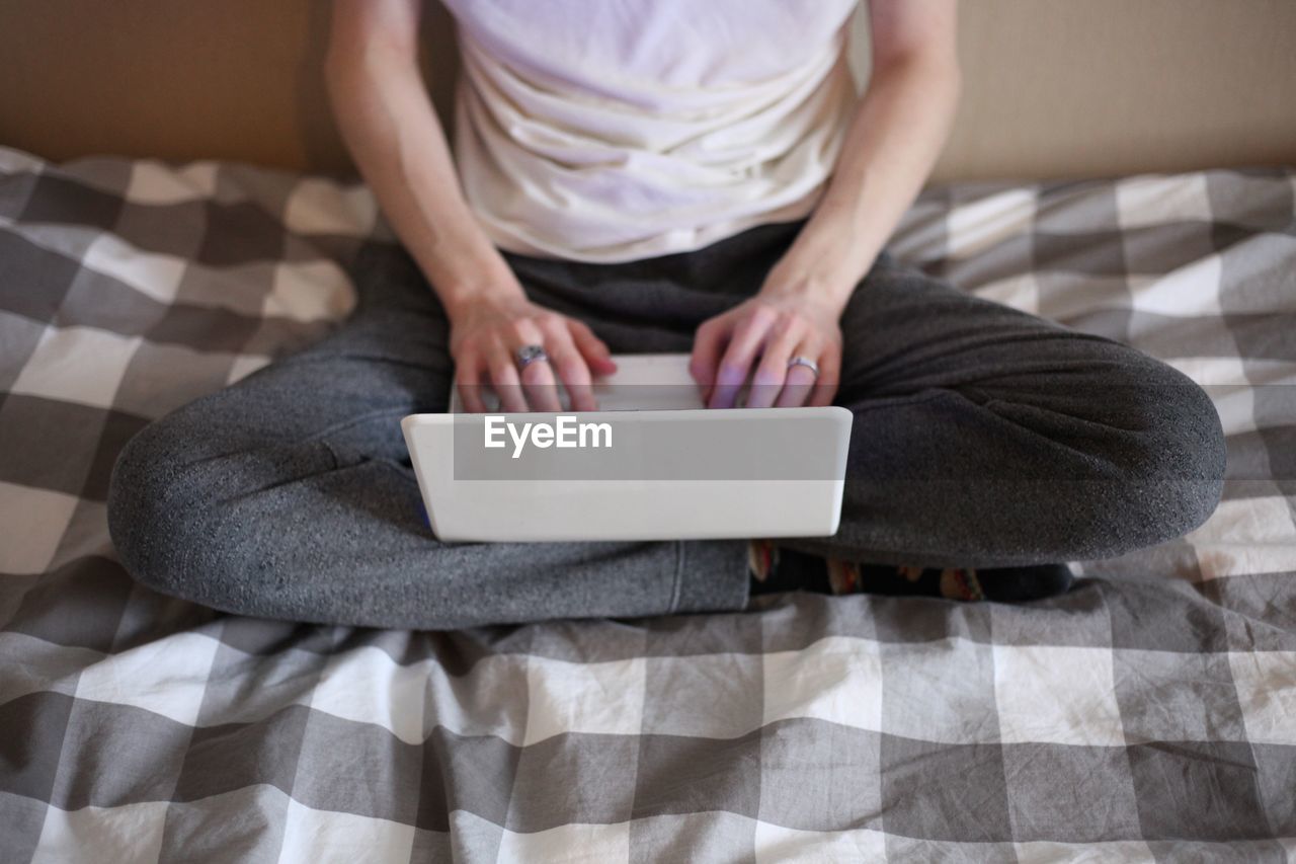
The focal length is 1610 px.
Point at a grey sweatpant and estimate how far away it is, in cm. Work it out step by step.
Pixel: (910, 495)
Edge pixels: (109, 495), (1213, 418)
Size in pixels = √((1213 - 109)² + (495 - 418)²) = 1107 px
True size ≈ 66.8 cm
Distance = focal length × true size / size in pixels = 1610 × 66.8 / 1107 = 97.2 cm
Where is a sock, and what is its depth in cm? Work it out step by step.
Pixel: (898, 578)
Edge pixels: (750, 568), (1069, 586)
Size in pixels = √((1069 - 750)² + (586 - 568)²) = 320 px
True size ≈ 20.5 cm
Distance = focal length × true size / size in pixels = 1610 × 20.5 / 320 = 103.1 cm
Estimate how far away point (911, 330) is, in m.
1.055
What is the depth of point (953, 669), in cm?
94.3
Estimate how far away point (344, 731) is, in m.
0.925
